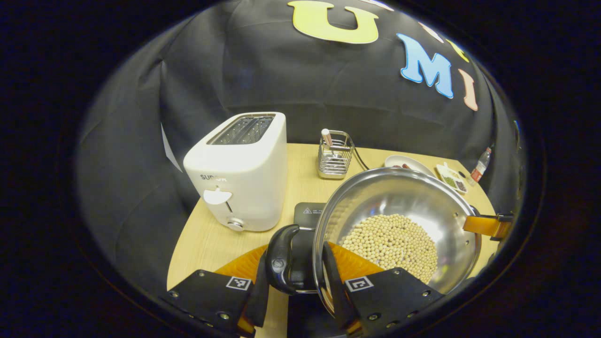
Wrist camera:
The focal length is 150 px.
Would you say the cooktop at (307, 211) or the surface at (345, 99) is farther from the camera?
the surface at (345, 99)
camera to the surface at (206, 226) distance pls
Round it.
25 cm
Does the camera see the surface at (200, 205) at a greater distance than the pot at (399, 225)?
yes
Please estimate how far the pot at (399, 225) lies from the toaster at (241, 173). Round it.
26 cm
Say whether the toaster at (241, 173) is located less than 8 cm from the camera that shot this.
no
